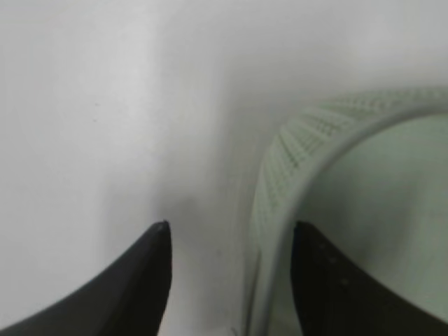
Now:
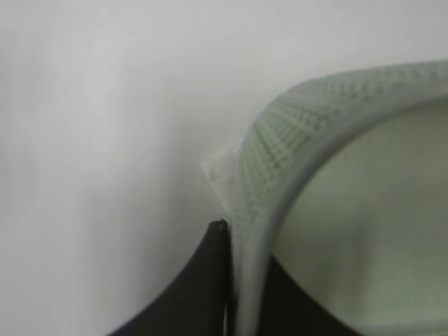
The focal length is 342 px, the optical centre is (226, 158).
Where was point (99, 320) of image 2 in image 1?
out of view
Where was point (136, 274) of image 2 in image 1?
out of view
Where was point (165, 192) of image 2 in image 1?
out of view
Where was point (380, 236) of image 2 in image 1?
out of view
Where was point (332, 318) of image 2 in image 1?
on the gripper
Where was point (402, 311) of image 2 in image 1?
out of view
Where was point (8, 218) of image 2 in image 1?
out of view
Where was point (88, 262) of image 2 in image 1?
out of view
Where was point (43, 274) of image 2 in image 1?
out of view
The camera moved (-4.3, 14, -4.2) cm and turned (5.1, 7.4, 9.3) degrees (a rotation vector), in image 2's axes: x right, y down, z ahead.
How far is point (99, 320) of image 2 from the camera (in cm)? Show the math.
Match in image 1: out of view, so can't triangulate
Depth ≈ 21.6 cm
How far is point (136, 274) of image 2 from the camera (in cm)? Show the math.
Match in image 1: out of view, so can't triangulate
Depth ≈ 21.5 cm
